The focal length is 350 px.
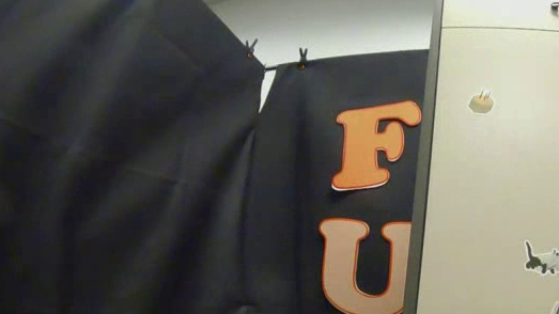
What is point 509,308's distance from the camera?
29.4cm

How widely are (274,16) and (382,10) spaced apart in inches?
32.69

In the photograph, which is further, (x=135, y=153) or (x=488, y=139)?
(x=135, y=153)

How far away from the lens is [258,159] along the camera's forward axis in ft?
3.777

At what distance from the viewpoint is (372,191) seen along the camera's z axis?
3.336 ft

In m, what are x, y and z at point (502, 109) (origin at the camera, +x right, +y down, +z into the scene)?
(0.292, -0.082, 0.385)

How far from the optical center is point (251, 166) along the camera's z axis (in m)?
1.144

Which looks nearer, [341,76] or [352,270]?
[352,270]

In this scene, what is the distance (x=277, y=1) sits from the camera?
246.7 centimetres

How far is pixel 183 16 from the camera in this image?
2.814 feet

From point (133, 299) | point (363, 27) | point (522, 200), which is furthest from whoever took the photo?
point (363, 27)

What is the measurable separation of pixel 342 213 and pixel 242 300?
1.482 feet

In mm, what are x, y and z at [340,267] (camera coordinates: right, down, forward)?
(174, 388, 1001)

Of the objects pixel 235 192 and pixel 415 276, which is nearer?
pixel 415 276

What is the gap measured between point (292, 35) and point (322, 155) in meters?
1.434

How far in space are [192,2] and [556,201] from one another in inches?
39.48

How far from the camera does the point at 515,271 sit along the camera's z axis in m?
0.305

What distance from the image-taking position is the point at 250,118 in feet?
3.895

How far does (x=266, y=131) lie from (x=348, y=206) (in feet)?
1.335

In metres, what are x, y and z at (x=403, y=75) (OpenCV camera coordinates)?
(0.411, -0.333, 1.111)

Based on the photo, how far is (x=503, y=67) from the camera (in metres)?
0.409

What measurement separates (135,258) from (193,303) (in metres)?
0.244

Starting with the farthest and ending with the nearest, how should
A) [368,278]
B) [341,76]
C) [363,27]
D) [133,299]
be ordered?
[363,27] > [341,76] > [368,278] > [133,299]
